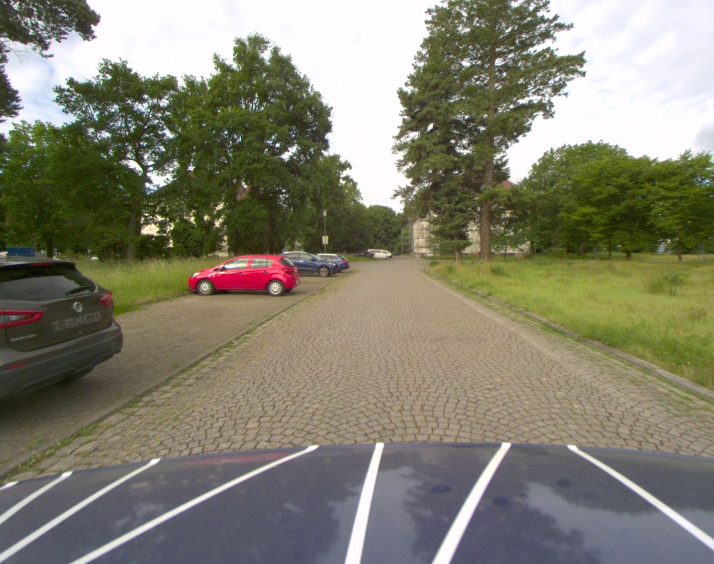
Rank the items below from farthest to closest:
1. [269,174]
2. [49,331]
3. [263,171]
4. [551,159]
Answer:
[551,159]
[269,174]
[263,171]
[49,331]

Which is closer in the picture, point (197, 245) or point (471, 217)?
point (471, 217)

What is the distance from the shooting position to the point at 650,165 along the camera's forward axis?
114 ft

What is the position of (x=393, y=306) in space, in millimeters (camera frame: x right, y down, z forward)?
(1165, 716, 11234)

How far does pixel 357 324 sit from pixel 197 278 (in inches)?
303

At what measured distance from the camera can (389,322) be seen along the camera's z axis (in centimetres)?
869

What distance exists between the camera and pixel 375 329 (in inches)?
312

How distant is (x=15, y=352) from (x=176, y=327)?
535cm

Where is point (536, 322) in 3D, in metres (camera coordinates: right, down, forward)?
(4.06, 0.91, 8.23)

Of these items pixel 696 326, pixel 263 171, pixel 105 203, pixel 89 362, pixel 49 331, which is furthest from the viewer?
pixel 263 171

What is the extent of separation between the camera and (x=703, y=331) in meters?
6.55

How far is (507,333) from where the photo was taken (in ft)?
24.2

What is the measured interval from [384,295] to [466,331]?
6.24 m

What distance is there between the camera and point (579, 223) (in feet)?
127

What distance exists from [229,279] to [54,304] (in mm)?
9673

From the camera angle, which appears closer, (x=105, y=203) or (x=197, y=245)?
(x=105, y=203)

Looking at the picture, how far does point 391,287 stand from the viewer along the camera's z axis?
1608 centimetres

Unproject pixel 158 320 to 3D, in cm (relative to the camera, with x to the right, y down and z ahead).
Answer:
(-487, 93, 973)

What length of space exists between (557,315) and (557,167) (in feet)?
171

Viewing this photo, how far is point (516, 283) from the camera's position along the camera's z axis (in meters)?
16.1

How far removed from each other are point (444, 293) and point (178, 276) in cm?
1049

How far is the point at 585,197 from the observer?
38237 mm

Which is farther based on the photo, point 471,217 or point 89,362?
point 471,217
